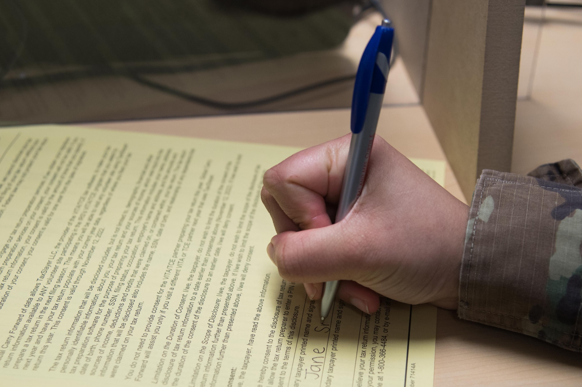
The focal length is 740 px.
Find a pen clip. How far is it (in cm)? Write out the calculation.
Location: (370, 73)
Edge pixels: (353, 132), (386, 24)
Size in pixels = √((386 - 353)² + (132 - 24)²) = 113 px
Physical size ≈ 4.7 cm
Depth = focal length × physical size / size in pixels = 740 × 4.7 / 113 = 30.8 cm
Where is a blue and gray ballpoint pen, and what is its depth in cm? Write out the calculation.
Location: (363, 130)
Edge pixels: (323, 318), (384, 21)
Size in pixels = √((384 - 323)² + (318 - 21)²) = 303 px
Physical size ≈ 13.1 cm
Depth = focal length × physical size / size in pixels = 740 × 13.1 / 303 = 32.0 cm
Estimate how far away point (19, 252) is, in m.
0.404
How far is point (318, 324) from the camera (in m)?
0.366
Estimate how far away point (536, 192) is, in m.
0.357
